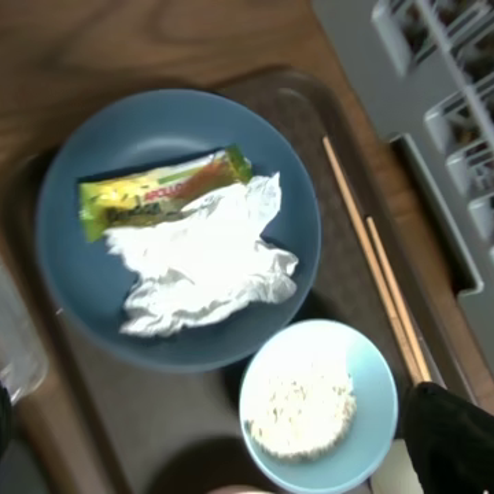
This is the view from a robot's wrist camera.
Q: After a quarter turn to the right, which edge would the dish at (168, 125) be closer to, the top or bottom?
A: Top.
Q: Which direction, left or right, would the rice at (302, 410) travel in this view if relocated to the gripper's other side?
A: Left.
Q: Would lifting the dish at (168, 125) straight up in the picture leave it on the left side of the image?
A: Yes.
